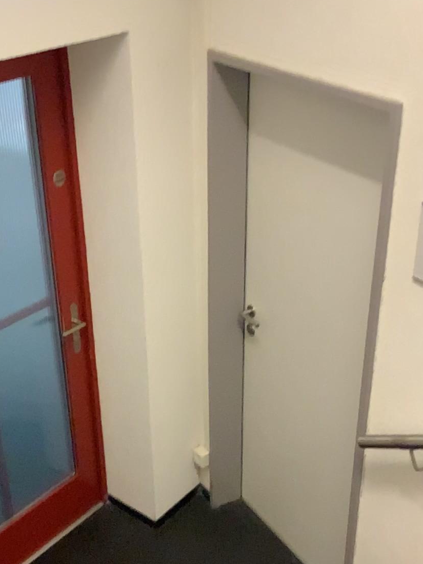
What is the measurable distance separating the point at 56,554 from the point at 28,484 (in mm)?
335

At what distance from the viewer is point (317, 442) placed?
311 cm

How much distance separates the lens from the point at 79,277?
3.23 meters

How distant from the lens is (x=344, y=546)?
2.79m

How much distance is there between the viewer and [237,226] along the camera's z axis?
3.18 metres

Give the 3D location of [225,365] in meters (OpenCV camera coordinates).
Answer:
(0.06, 0.35, 3.46)

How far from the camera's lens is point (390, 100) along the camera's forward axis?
2.17 meters

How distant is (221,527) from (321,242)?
1.50 m

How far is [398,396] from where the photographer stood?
2408 mm

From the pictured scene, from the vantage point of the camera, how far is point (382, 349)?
2399mm

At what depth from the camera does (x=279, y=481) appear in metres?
3.43

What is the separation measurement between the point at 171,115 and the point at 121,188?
0.32 m

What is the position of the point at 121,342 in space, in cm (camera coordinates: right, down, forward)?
(-36, 24, 329)

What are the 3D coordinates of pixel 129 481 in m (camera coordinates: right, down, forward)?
(-0.37, 0.89, 3.57)

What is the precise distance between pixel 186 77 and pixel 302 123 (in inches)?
18.8

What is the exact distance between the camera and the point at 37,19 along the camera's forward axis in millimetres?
2364
